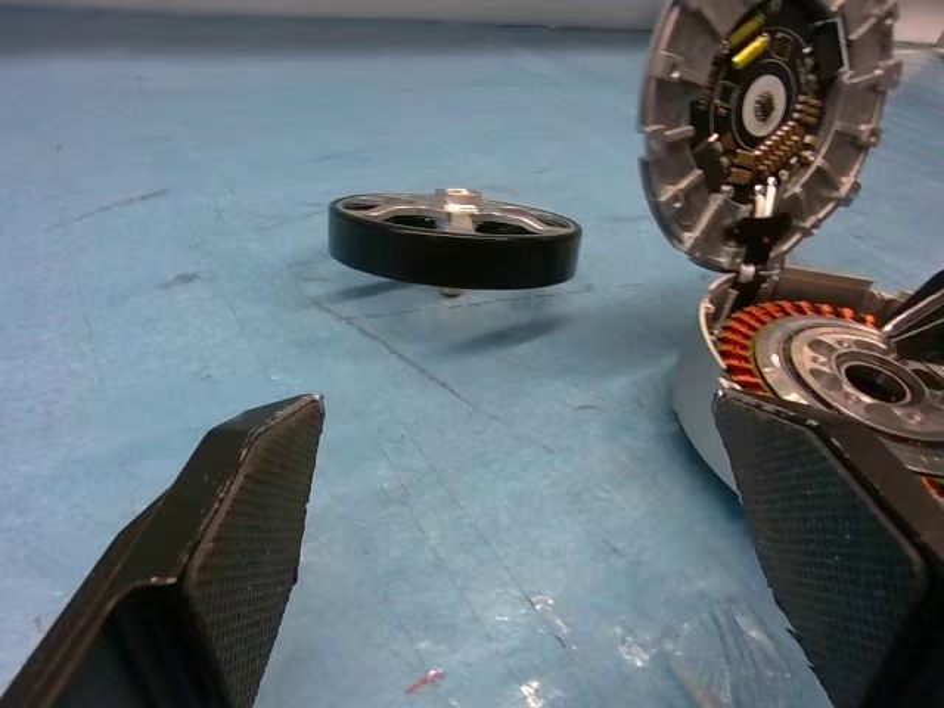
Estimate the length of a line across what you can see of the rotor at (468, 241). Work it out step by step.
True size ≈ 8.0 cm
Edges: (329, 241), (578, 241)
Size in the image = 578 - 329 = 249 px
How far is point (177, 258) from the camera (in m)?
0.218
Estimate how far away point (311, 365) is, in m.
0.176
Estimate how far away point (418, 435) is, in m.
0.158
